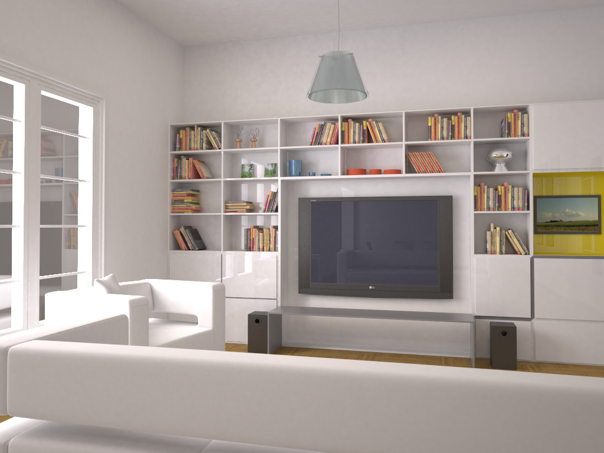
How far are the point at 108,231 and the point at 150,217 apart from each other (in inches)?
29.1

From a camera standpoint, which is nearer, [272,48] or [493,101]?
[493,101]

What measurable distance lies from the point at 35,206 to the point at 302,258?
277 centimetres

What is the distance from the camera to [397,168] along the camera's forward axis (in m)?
5.65

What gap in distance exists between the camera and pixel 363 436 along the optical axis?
159cm

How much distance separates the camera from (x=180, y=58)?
20.8ft

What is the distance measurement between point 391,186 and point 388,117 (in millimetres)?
741

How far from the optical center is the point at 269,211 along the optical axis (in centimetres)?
577

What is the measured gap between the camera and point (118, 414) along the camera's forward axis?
1811mm

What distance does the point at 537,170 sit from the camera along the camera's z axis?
503 centimetres

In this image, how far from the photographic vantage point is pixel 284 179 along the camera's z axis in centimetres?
569

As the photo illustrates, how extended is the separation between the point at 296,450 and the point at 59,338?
44.4 inches

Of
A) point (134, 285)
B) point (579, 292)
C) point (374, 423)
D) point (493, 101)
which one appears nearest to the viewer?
point (374, 423)

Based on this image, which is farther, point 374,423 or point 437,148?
point 437,148

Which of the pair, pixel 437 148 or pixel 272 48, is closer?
pixel 437 148

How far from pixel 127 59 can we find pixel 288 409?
4.56m

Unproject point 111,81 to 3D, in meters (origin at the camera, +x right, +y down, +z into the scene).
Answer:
(-1.82, -1.28, 5.00)

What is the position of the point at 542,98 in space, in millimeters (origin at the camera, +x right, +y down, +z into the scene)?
(2467, -1198, 5367)

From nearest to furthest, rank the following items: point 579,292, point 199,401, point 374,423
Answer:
point 374,423, point 199,401, point 579,292

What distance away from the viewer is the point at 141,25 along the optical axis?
5.51m

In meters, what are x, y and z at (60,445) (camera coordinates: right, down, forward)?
(-0.87, 0.83, 1.89)

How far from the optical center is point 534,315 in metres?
5.01

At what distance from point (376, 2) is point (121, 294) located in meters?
3.62
